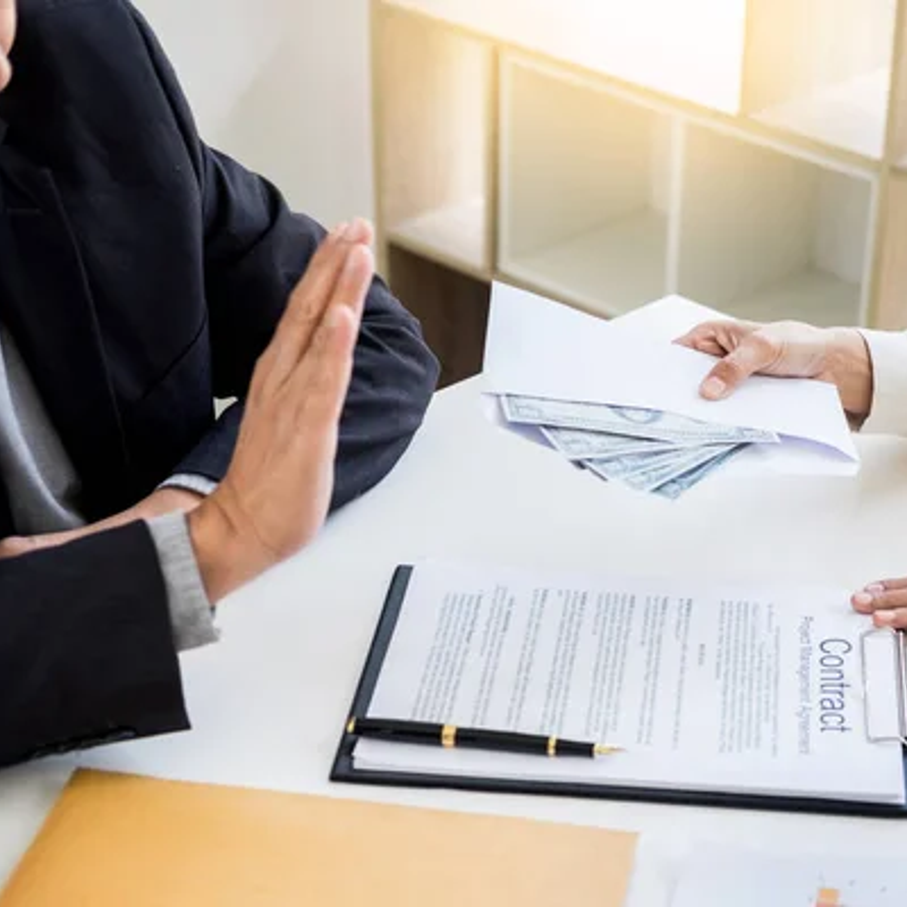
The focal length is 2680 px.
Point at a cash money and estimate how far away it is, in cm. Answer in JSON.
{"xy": [626, 422], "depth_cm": 152.7}
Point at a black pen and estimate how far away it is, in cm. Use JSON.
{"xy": [472, 738], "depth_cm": 135.5}
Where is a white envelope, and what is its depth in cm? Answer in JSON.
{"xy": [656, 379], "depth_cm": 158.7}
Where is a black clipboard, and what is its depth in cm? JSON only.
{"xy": [590, 790], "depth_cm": 133.1}
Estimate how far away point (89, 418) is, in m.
1.549
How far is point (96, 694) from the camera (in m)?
1.326
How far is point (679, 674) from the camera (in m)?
1.410
